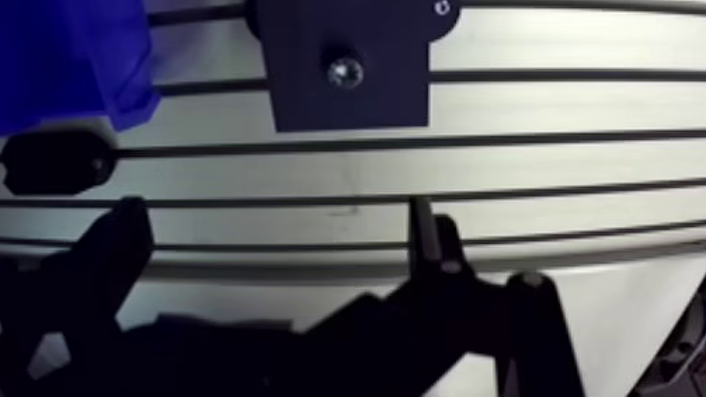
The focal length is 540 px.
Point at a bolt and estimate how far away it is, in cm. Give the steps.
Pixel: (345, 69)
Endpoints: (326, 72), (364, 72)
Size in the image = 364 - 326 = 38 px
Actual size ≈ 1.7 cm
Depth = focal length · actual size / size in the image = 540 · 1.7 / 38 = 24.2 cm
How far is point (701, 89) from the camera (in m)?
0.325
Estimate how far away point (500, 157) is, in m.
0.362
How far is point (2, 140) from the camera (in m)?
0.352
